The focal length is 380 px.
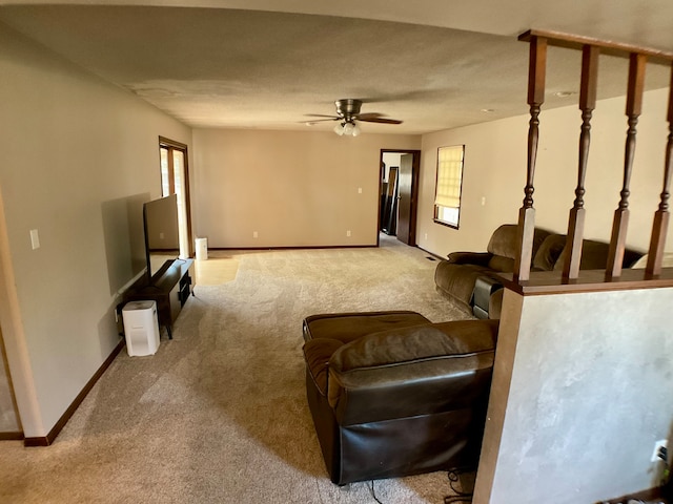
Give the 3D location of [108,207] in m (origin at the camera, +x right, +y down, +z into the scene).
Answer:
(-1.88, -0.37, 3.14)

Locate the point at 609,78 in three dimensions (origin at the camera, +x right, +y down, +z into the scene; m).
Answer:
(2.08, -1.32, 2.89)

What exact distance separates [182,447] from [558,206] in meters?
4.26

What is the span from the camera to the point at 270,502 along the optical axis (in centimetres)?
182

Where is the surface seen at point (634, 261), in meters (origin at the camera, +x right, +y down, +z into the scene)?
(2.50, 0.08, 3.19)

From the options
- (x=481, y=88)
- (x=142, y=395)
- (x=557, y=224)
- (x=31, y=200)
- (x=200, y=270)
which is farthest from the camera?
(x=200, y=270)

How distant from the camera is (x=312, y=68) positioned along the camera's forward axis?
2723mm

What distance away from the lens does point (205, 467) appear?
79.5 inches

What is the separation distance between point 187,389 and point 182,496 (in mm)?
983

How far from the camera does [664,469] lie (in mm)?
1867

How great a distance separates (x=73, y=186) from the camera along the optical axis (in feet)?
8.39

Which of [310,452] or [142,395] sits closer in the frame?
[310,452]

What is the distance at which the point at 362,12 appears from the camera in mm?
1479

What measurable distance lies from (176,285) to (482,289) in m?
3.15

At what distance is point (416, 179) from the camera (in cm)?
796

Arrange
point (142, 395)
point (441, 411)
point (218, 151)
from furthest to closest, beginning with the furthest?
point (218, 151)
point (142, 395)
point (441, 411)

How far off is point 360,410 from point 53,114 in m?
2.53

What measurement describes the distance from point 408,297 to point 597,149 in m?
2.52

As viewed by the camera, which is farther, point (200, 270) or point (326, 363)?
point (200, 270)

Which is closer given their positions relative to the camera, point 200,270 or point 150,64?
point 150,64

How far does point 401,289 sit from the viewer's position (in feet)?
16.8

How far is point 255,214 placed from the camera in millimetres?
7410

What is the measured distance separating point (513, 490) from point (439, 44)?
2327 millimetres
